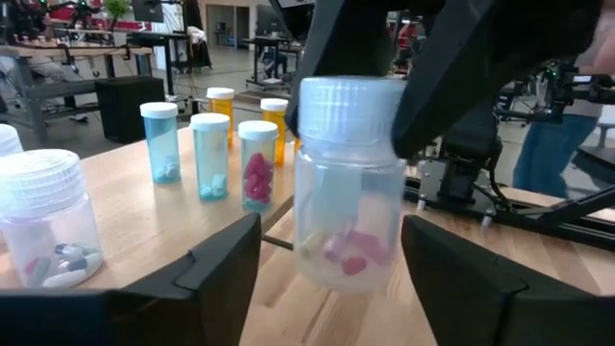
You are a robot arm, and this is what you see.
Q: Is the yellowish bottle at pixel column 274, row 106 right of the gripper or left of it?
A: Left.
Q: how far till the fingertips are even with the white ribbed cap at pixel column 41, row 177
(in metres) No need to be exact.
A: About 0.04 m.
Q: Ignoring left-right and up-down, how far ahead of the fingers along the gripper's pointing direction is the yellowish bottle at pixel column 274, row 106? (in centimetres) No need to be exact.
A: About 20 cm.
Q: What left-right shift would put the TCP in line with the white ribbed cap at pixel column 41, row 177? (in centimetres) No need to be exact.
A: Left 13 cm.
